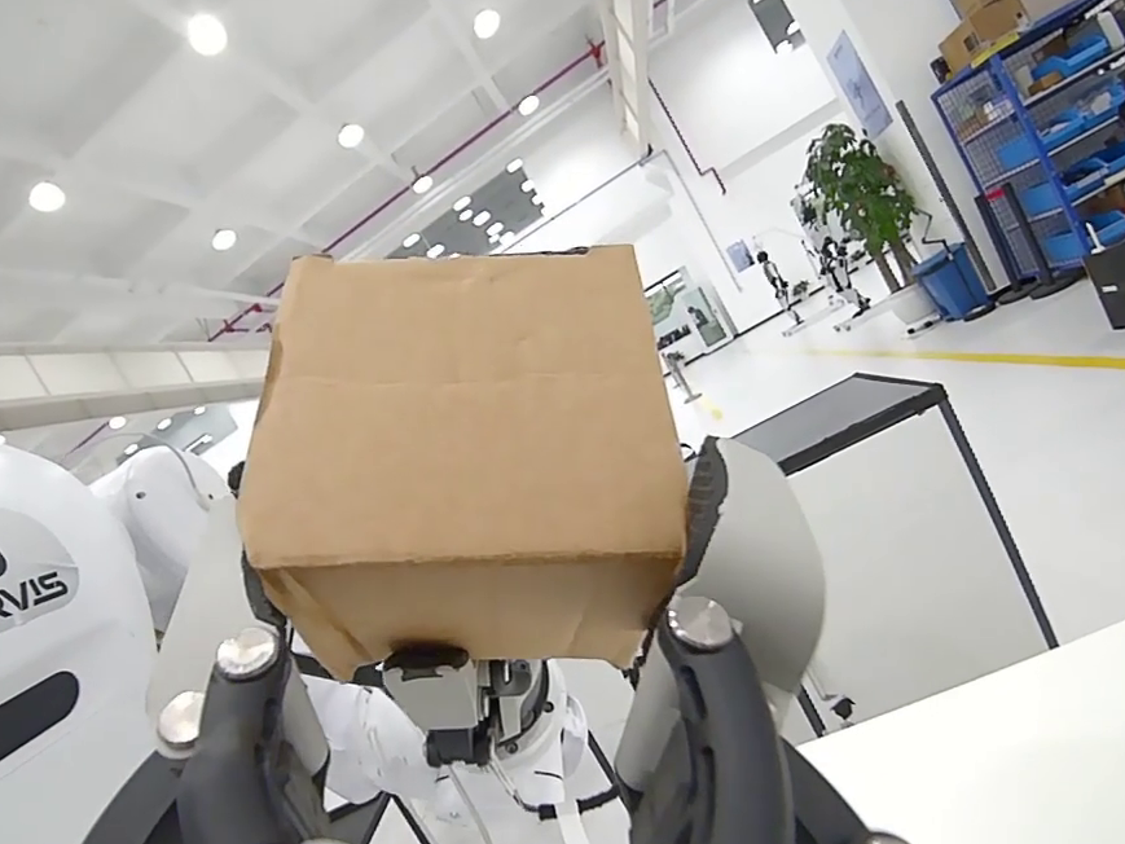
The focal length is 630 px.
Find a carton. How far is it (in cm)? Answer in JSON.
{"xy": [466, 439], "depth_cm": 10.8}
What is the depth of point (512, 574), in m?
0.101
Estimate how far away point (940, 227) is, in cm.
436.0
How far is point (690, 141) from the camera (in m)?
6.284
